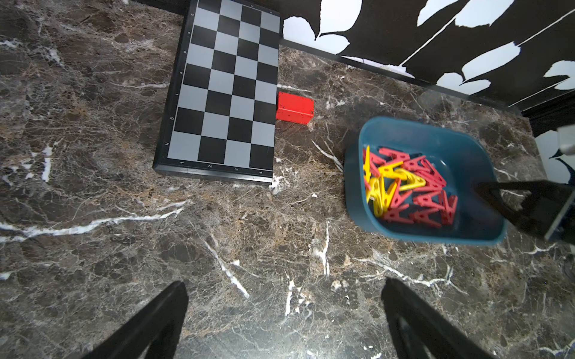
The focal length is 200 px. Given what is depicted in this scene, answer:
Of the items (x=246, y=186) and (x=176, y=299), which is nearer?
(x=176, y=299)

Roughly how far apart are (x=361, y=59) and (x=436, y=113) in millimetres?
199

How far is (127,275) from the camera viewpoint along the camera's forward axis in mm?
222

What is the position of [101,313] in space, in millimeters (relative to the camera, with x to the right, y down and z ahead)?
(-187, 135, 208)

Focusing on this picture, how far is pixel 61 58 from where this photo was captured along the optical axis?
0.257 metres

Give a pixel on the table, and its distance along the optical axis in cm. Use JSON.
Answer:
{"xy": [93, 232], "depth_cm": 22.3}

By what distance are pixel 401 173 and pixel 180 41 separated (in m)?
0.389

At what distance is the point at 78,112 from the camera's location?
0.248 meters

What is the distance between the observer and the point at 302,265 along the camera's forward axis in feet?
0.913

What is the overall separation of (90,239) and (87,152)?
3.81 inches

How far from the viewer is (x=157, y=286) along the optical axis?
22.7cm

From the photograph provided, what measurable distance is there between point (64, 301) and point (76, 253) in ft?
0.140

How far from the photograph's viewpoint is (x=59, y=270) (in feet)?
0.680

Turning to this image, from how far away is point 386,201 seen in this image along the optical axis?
0.320 metres

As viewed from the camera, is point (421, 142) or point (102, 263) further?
point (421, 142)

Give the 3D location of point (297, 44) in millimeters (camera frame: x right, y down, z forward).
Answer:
(30, -241, 398)

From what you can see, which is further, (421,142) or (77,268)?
(421,142)

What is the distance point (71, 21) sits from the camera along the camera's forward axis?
0.273 m
